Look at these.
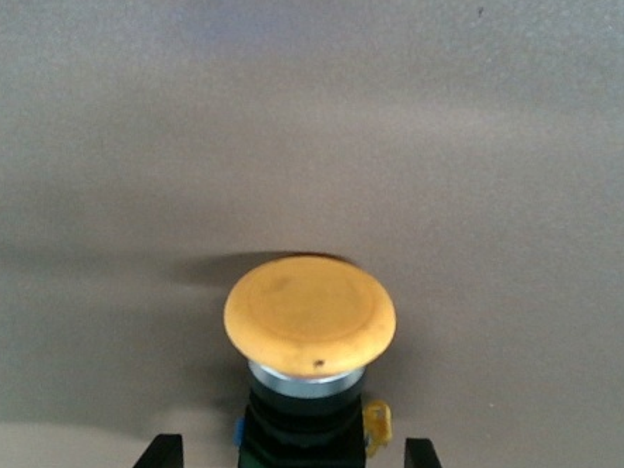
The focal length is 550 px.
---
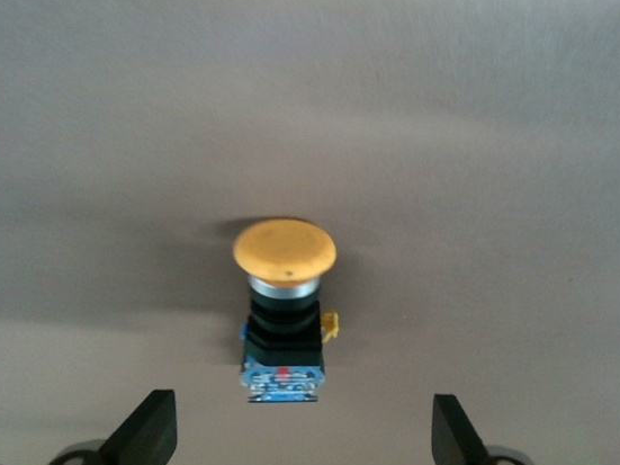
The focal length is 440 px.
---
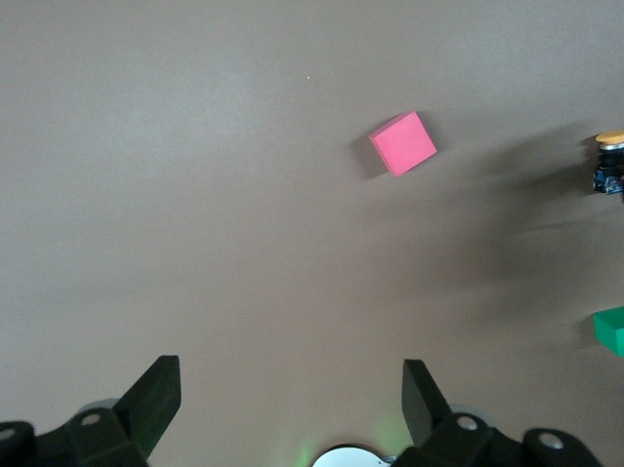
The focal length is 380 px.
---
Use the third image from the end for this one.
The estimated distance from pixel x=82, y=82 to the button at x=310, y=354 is 7.6 centimetres.
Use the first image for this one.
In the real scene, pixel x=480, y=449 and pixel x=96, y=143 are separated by 14.7 centimetres, point to point.
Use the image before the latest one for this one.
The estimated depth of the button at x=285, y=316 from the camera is 17.5 centimetres.
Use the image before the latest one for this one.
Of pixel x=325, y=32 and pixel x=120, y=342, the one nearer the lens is pixel x=325, y=32.
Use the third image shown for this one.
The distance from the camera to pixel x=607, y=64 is 49.5 centimetres.
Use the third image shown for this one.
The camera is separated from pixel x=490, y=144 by 53.0 centimetres.
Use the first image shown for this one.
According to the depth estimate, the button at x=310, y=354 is 11.4 centimetres from the camera.
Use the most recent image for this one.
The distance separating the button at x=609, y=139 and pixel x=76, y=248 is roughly 79.0 centimetres.
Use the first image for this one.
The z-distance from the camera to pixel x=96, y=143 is 12.6 centimetres.
